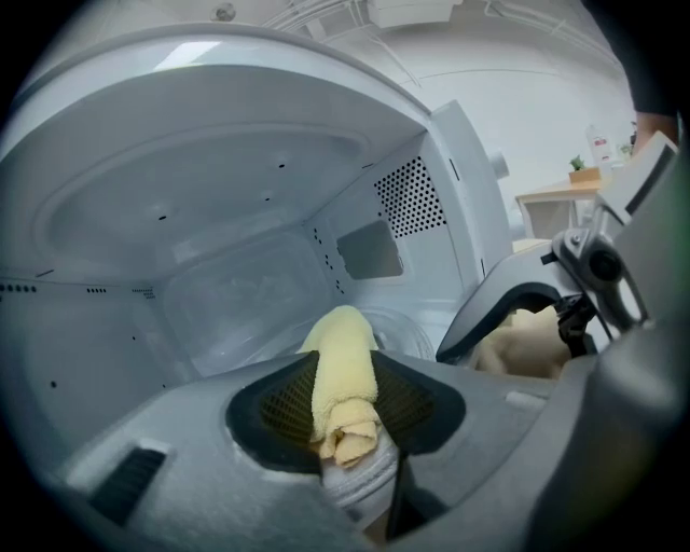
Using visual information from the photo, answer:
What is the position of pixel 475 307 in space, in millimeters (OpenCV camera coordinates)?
(88, 24, 92)

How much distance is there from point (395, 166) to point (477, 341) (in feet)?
0.544

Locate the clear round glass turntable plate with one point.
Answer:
(397, 333)

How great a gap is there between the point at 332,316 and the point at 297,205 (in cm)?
17.9

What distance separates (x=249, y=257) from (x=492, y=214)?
340mm

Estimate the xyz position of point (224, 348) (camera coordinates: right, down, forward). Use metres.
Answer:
(-0.202, 0.128, 0.221)

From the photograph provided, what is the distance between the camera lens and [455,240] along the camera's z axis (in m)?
0.128

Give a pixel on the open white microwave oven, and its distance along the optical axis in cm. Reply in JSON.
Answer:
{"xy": [216, 216], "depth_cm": 15.0}

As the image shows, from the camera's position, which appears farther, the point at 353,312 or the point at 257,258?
the point at 257,258

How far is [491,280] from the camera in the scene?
0.088 meters

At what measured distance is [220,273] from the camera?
22.7 cm

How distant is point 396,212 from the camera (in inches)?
6.43

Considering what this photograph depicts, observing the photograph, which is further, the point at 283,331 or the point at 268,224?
the point at 283,331

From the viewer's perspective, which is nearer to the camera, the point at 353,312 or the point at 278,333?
the point at 353,312

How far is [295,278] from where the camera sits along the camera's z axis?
0.306 m

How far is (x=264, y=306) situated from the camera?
271 millimetres

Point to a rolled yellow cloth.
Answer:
(343,356)

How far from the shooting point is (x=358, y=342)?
0.094 metres

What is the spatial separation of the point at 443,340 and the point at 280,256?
10.98 inches

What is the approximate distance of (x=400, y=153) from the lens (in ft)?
0.414
